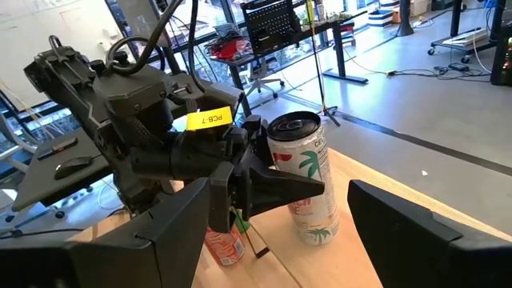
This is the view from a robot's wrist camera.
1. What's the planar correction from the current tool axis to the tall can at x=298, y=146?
The gripper should go 2 cm to the right and 3 cm down.
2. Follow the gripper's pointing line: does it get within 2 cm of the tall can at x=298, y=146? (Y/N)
N
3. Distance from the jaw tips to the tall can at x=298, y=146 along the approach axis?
The tall can at x=298, y=146 is 12 cm ahead.
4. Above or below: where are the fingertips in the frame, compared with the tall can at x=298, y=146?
In the frame, the fingertips are below the tall can at x=298, y=146.
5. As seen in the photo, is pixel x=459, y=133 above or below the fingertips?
In the photo, pixel x=459, y=133 is above the fingertips.
